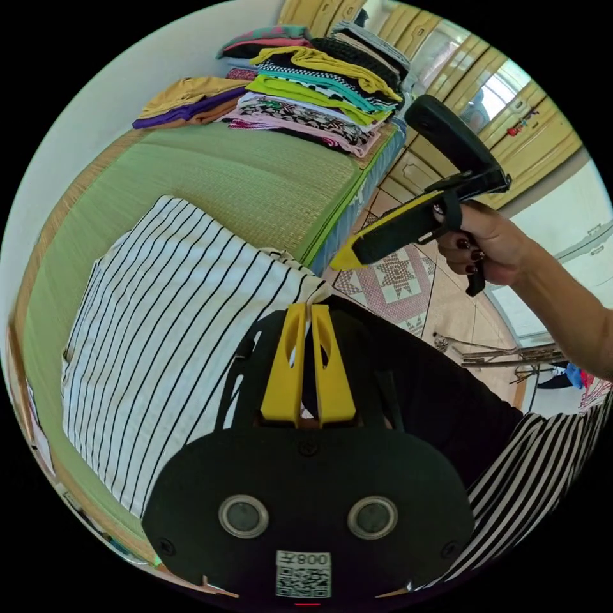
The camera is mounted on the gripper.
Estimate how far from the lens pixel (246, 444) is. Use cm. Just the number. 4.7
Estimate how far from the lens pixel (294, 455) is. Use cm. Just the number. 4.5
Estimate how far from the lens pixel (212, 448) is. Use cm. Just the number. 4.4
